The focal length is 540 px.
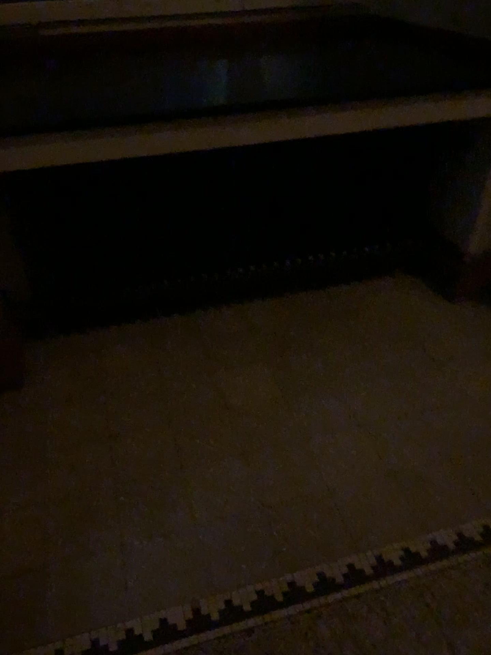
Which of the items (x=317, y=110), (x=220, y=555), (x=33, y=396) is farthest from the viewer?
(x=33, y=396)

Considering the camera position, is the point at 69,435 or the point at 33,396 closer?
the point at 69,435

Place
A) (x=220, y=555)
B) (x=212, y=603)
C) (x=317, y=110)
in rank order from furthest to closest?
(x=317, y=110), (x=220, y=555), (x=212, y=603)

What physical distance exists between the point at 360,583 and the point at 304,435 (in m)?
0.50

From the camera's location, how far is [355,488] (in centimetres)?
160

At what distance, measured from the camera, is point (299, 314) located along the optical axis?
7.55ft

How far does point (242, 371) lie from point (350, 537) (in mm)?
740

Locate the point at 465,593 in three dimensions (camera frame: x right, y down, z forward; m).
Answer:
(0.55, 0.68, 1.35)

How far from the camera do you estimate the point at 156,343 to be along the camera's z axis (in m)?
2.16

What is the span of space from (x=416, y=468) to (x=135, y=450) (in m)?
0.88

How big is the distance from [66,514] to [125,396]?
0.48m

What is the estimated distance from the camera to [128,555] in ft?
4.71

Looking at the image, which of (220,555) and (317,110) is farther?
(317,110)

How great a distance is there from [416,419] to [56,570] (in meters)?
1.18

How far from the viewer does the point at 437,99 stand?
182 cm

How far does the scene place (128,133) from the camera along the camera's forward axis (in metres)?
1.59

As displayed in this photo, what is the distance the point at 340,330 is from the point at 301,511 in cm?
87

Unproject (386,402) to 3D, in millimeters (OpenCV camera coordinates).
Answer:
(491, 281, 1873)

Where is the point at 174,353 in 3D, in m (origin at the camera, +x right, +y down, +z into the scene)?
(-0.27, 0.13, 2.11)

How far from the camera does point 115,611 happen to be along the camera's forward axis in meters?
1.31

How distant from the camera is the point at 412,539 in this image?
1464mm

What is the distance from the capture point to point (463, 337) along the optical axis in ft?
7.13
